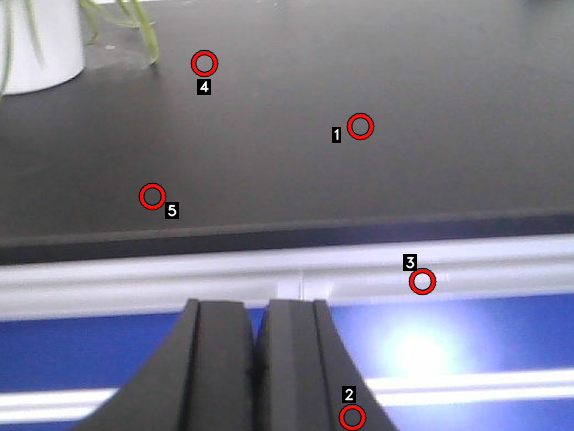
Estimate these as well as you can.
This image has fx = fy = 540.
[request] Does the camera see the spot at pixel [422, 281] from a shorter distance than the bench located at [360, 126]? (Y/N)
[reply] Y
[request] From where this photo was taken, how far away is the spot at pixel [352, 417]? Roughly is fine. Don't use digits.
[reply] eight centimetres
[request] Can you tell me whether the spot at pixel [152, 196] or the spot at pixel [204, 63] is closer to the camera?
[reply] the spot at pixel [152, 196]
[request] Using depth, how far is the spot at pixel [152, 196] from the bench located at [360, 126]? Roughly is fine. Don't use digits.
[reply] twenty centimetres
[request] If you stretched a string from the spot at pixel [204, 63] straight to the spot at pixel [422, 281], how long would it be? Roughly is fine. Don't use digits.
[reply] forty-two centimetres
